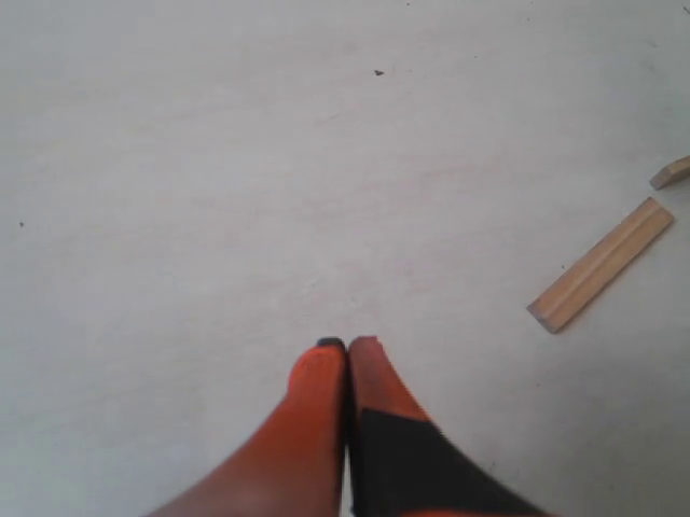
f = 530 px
How far is the point at 457,180 to the point at 43,157?
[1] 13 centimetres [2] 73 centimetres [3] 23 centimetres [4] 41 centimetres
Answer:
3
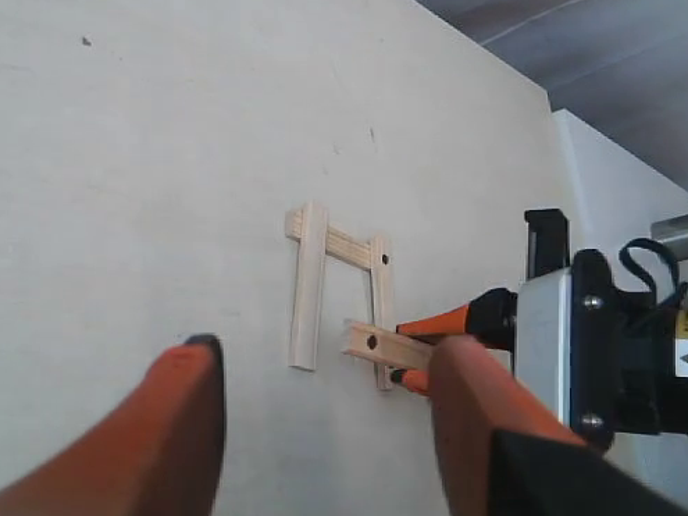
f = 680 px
How far is the point at 352,440 to the point at 380,380?
[1] 11 centimetres [2] 17 centimetres [3] 5 centimetres [4] 8 centimetres
Answer:
3
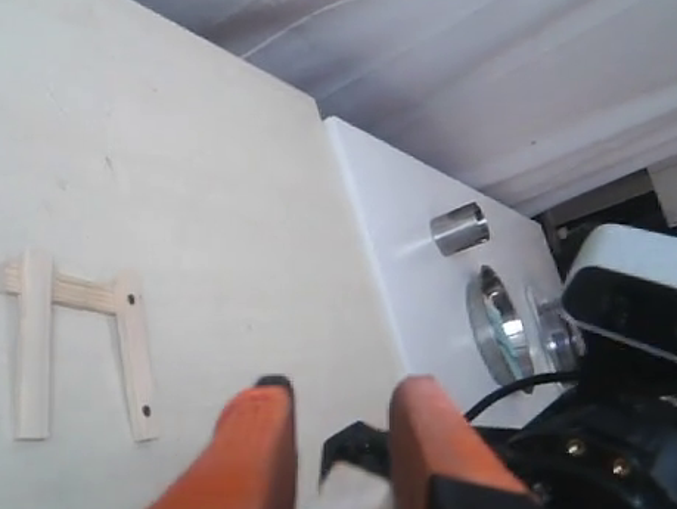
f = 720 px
How far is the point at 490,11 to the point at 345,8?
[1] 25 centimetres [2] 39 centimetres [3] 63 centimetres [4] 15 centimetres
Answer:
1
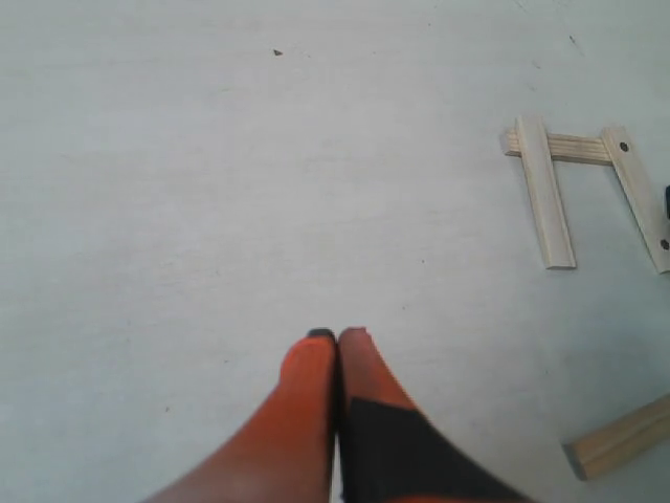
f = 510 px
How far is the point at 59,416 to the point at 437,17?
[1] 21 centimetres [2] 37 centimetres [3] 6 centimetres [4] 12 centimetres
Answer:
2
